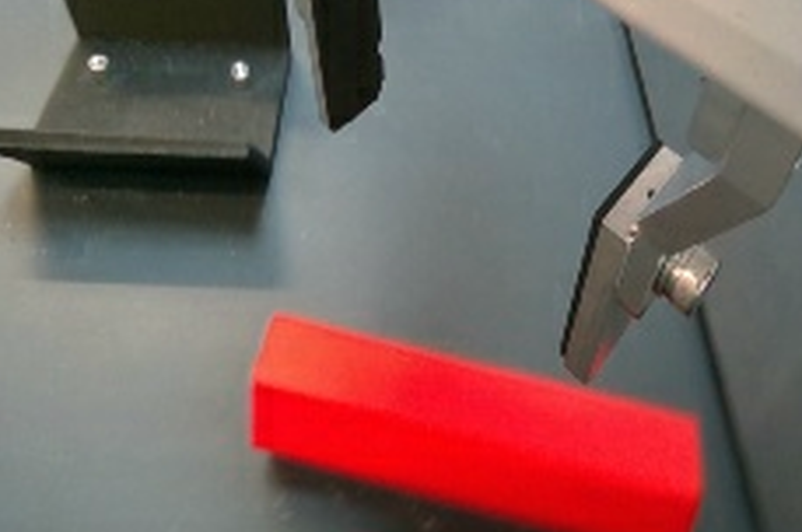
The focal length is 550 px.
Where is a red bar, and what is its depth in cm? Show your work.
Pixel: (569, 463)
Opposite edges: (255, 381), (699, 495)
Apparent span = √((699 - 255)² + (495 - 381)²) = 458 px
Actual span ≈ 14.7 cm
Depth = focal length · actual span / apparent span = 550 · 14.7 / 458 = 17.7 cm
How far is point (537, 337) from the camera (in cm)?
24.1
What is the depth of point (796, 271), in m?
0.217
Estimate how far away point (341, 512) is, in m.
0.201
